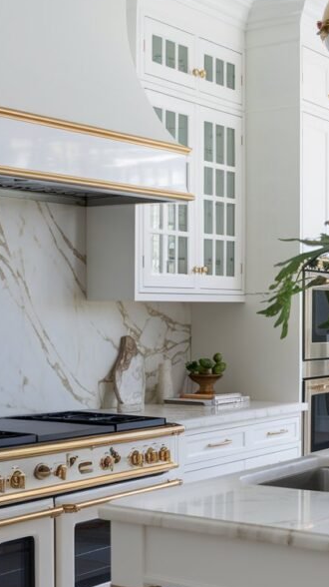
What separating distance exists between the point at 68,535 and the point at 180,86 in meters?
2.32

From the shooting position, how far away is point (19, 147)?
359 centimetres

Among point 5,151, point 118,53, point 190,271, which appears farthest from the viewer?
point 190,271

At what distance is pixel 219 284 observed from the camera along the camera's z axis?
5.24 m

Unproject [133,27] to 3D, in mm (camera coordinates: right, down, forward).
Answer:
(-145, -1212, 4636)

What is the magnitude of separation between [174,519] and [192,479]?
2.28 meters

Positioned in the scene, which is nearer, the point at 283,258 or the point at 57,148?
the point at 57,148

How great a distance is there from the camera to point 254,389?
5405mm

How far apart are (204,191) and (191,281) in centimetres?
48

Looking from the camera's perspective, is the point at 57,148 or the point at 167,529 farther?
the point at 57,148

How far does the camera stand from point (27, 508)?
3.51 metres

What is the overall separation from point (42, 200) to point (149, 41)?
0.92 m

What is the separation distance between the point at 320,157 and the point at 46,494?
274 centimetres

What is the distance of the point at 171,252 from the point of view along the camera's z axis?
16.0ft

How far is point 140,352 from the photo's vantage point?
16.7 ft

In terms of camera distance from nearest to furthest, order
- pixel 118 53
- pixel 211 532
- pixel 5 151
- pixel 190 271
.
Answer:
pixel 211 532 → pixel 5 151 → pixel 118 53 → pixel 190 271

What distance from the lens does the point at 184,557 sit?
226 cm

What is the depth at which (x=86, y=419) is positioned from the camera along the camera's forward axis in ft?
13.8

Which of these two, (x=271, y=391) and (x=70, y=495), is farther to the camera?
(x=271, y=391)

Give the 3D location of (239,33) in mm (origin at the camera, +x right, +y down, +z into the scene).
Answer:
(398, -1379, 5423)

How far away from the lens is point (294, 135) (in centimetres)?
533

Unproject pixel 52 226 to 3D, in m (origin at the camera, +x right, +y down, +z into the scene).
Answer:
(-0.52, -0.31, 4.59)

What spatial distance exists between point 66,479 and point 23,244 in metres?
1.19
